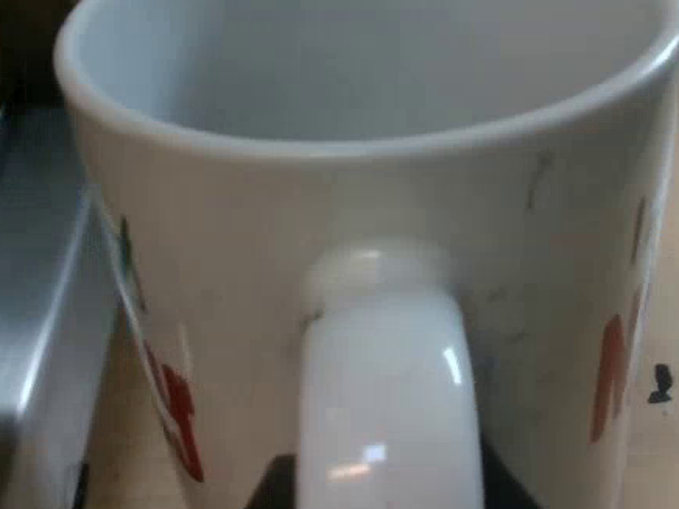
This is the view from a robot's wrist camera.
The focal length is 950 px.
the point at (475, 56) depth	0.157 meters
estimated 3D distance, the point at (508, 45) to the point at (477, 340)	0.060 meters
camera range to the point at (243, 262)	0.103 meters
the point at (477, 340) depth (from camera)	0.112 meters
the point at (508, 45)-the point at (13, 69) closer to camera	the point at (508, 45)
